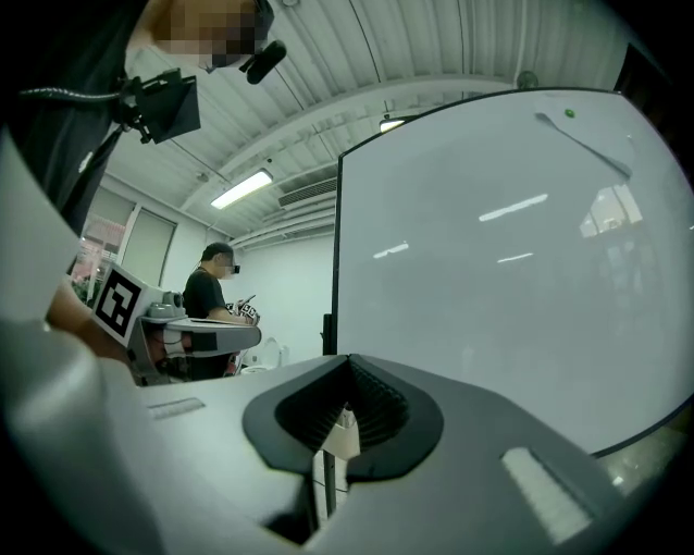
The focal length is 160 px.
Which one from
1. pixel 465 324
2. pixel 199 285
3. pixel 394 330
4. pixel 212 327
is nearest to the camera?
pixel 212 327

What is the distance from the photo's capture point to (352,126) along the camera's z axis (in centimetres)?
126.1

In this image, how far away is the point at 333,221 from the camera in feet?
7.68

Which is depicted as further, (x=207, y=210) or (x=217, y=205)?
(x=207, y=210)

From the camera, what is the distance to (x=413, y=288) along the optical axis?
308 millimetres

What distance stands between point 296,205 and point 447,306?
238.0 cm

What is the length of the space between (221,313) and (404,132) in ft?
3.70

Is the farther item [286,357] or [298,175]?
[286,357]

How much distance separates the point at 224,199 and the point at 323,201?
4.674ft

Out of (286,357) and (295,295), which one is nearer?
(286,357)

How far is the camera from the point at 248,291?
323.5 centimetres

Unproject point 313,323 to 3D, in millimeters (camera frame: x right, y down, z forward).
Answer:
(-518, 724, 2491)

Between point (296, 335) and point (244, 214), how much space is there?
238.8 centimetres

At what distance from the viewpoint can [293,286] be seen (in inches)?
109.83

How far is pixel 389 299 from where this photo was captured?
13.17 inches

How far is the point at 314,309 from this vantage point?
2.53 m

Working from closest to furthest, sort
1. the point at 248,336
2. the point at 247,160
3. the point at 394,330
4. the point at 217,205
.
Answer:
1. the point at 248,336
2. the point at 394,330
3. the point at 247,160
4. the point at 217,205

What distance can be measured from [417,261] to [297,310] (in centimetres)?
260.3

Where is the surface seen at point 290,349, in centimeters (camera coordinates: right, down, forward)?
(-93.3, 120.8, 253.9)

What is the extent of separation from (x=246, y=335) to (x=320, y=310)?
2.40 meters

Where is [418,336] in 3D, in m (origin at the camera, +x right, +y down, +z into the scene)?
(0.135, 0.113, 0.287)

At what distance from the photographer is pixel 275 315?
2.81 m

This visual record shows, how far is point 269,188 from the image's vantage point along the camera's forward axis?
192.9cm
